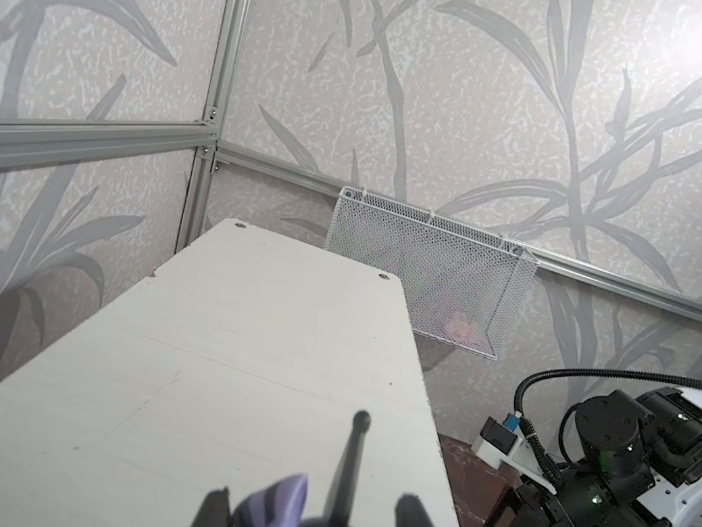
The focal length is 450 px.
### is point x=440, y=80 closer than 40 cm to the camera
No.

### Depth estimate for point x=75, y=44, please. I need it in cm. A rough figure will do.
44 cm.

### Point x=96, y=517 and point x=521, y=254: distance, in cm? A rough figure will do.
79 cm.

